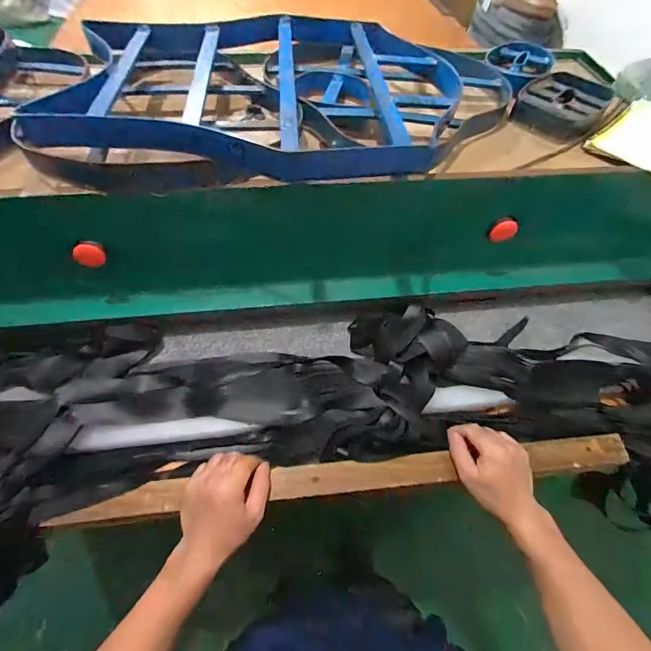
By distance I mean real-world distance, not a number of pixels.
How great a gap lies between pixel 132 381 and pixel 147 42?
50.1 cm

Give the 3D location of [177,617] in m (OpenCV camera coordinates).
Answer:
(-0.153, 0.303, 0.367)

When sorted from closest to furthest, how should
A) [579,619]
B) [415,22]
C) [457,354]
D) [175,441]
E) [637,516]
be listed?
[579,619]
[175,441]
[457,354]
[637,516]
[415,22]

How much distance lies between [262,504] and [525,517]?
311 millimetres

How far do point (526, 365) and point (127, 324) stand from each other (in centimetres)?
62.2

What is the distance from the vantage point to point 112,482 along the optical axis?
461 millimetres

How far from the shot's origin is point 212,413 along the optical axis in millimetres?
519

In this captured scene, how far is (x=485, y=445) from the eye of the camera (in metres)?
0.473

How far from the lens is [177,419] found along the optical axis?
509mm

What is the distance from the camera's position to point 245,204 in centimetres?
58.6

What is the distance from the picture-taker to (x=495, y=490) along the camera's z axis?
1.497ft

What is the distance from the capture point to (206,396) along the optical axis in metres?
0.533

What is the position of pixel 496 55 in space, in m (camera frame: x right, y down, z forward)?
(0.302, -0.477, 0.669)

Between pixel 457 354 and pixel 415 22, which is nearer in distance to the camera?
pixel 457 354

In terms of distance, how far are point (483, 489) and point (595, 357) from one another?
1.008 ft

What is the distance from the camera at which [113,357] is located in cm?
54.0

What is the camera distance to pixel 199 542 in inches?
15.34

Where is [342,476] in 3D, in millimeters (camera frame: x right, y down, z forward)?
(22, 202, 480)

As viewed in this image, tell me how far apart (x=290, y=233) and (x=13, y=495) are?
51.0 cm

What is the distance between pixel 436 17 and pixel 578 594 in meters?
2.051

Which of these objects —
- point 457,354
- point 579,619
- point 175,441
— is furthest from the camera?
point 457,354

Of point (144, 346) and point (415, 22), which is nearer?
point (144, 346)

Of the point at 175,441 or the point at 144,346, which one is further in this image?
the point at 144,346
